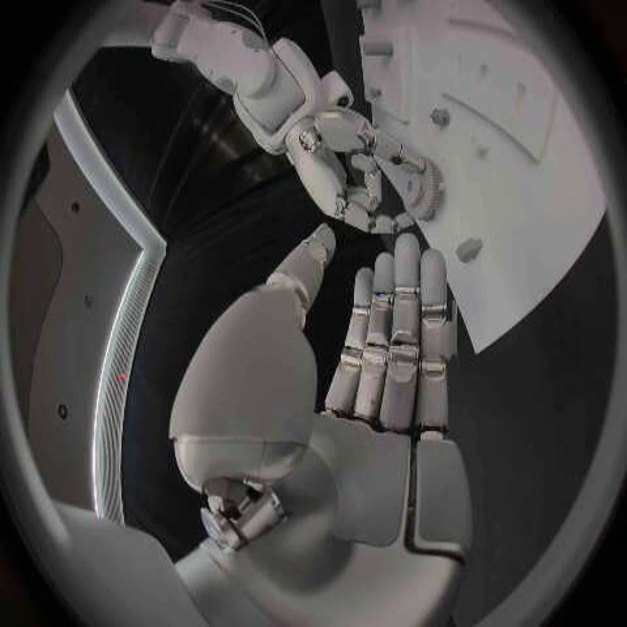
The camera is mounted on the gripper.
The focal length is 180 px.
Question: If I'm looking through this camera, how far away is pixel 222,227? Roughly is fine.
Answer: Looks like 118 cm.

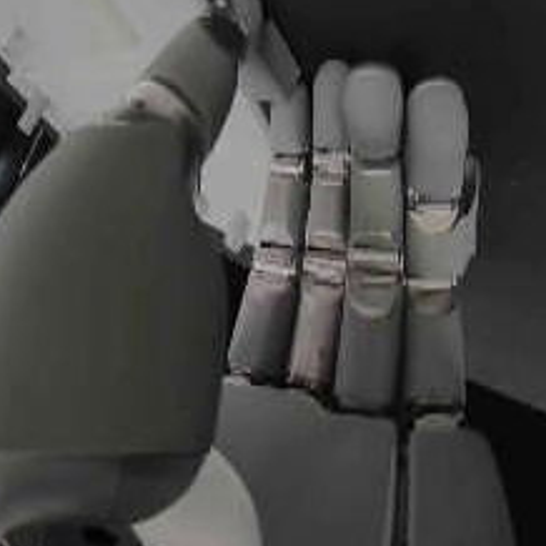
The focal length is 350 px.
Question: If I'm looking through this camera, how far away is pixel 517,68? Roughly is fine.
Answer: Looks like 8 cm.

